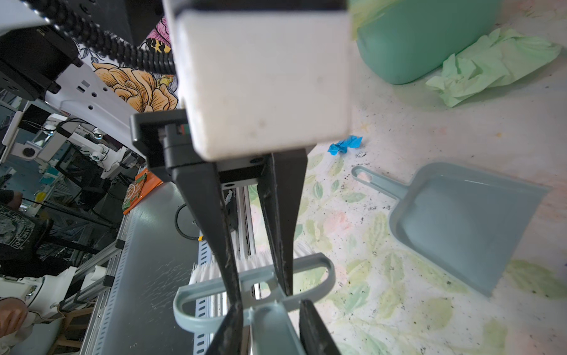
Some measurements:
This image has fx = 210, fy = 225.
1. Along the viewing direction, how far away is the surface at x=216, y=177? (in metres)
roughly 0.095 m
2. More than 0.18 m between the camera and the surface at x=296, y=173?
no
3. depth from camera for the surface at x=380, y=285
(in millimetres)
roughly 268 mm
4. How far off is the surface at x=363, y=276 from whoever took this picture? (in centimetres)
roughly 28.3 cm
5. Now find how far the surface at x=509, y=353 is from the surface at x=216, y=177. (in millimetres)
roughly 296 mm
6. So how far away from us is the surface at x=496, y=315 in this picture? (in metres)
roughly 0.210 m
